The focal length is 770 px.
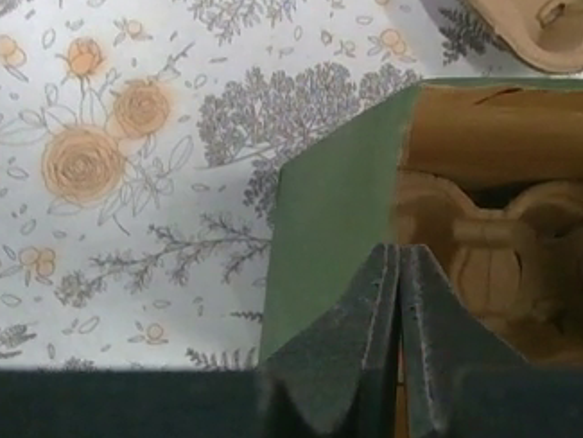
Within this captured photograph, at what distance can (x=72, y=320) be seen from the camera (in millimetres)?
412

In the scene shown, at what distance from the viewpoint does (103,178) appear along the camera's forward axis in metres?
0.416

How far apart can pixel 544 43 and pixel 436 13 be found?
6.5 centimetres

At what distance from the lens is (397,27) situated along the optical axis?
0.433 metres

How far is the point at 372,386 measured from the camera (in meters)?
0.083

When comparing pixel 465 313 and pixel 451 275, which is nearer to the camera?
pixel 465 313

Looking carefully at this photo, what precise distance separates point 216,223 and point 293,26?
0.382 ft

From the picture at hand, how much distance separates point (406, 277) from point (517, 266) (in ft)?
1.014

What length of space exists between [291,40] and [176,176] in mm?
97

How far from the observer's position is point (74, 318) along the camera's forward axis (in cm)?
41.2

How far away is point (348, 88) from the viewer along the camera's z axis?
1.410 ft

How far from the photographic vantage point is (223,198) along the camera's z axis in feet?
1.382

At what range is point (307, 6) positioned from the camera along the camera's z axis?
0.429 m

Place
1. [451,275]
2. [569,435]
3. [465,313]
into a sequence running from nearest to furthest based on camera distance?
[569,435] → [465,313] → [451,275]

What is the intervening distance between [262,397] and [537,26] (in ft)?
1.441

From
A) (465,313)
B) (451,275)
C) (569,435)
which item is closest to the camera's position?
(569,435)

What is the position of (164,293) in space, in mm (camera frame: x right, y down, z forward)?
(-63, 37, 417)

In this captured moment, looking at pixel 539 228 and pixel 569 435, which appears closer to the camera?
pixel 569 435

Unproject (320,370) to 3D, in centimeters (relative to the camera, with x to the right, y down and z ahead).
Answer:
(0.3, 1.6, 8.5)

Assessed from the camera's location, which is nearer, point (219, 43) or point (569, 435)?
point (569, 435)

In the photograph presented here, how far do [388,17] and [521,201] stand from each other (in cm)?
13.2

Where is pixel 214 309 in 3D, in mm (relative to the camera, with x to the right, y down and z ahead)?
(-38, 46, 419)

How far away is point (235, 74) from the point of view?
0.424 meters
